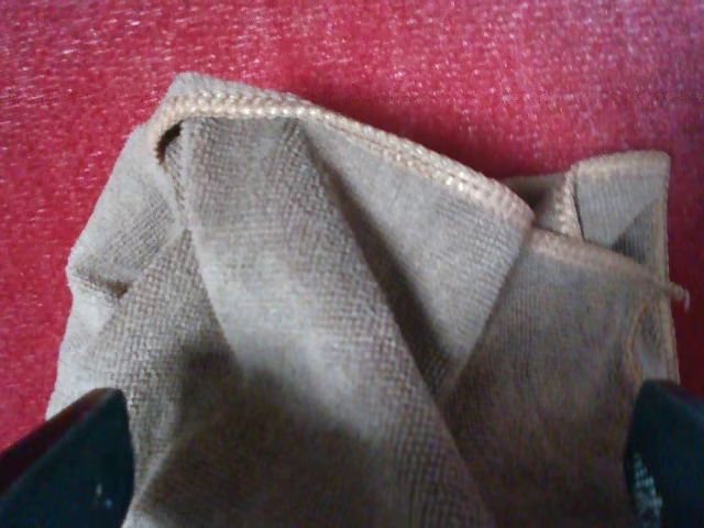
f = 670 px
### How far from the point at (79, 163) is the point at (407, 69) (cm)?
9.1 cm

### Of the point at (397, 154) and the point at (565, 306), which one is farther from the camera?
The point at (565, 306)

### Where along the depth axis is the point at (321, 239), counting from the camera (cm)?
12.0 cm

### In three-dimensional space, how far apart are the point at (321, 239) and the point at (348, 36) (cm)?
7.4 cm

